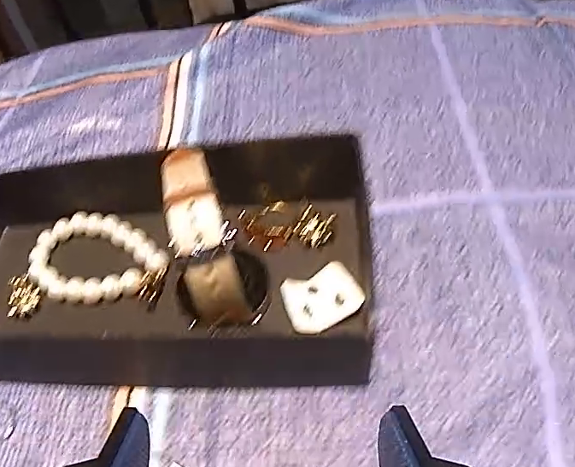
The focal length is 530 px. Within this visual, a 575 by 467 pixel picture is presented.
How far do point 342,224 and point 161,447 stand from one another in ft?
0.406

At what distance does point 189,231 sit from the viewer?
0.174 meters

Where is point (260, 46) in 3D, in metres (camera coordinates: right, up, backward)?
(-0.016, 0.121, -0.324)

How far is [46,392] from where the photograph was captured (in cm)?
20.0

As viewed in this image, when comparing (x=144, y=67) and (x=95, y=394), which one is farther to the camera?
(x=144, y=67)

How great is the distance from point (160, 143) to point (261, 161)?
0.296ft

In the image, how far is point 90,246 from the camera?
24.8cm

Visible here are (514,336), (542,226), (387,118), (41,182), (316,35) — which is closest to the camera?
(514,336)

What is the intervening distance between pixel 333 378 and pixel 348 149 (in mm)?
95

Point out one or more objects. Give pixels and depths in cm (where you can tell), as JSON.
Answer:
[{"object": "white earring card", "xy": [323, 298], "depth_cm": 20.8}, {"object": "pearl bracelet", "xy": [90, 264]}, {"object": "black tray", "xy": [108, 362], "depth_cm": 18.1}, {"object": "tan strap", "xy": [196, 222], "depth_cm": 17.4}]

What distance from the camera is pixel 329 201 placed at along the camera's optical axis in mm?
246

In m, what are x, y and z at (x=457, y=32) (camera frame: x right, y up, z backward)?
(0.111, 0.133, -0.314)

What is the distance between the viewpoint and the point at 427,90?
285 millimetres

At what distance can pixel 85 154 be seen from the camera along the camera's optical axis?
290 millimetres

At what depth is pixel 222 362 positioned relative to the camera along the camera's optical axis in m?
0.176

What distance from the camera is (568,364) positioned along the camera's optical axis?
17.6 cm

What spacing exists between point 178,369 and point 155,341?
0.020m

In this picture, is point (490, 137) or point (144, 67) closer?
point (490, 137)
